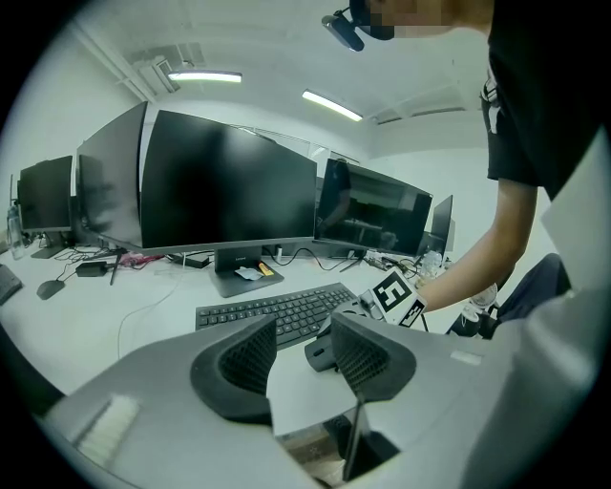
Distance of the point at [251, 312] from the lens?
Roughly 0.283 metres from the viewpoint.

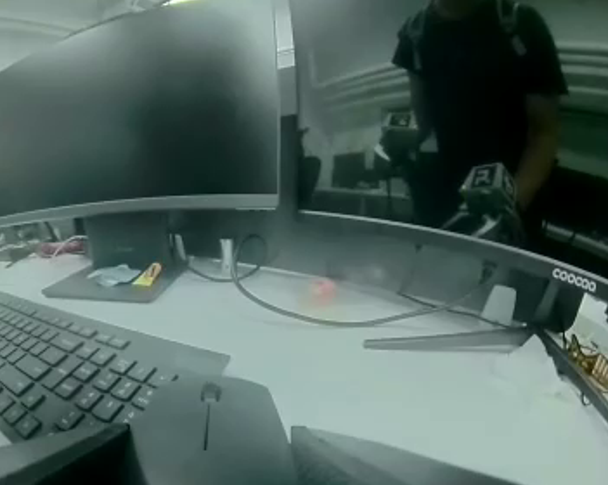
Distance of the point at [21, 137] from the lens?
Roughly 0.272 metres from the viewpoint.

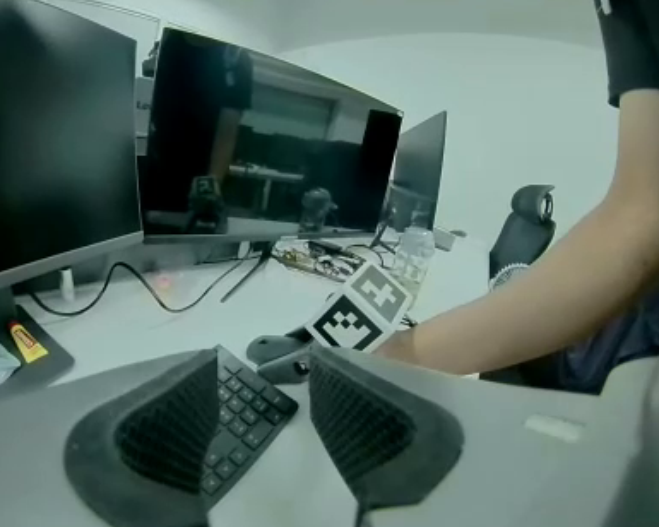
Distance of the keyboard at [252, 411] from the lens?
Roughly 0.265 metres from the viewpoint.

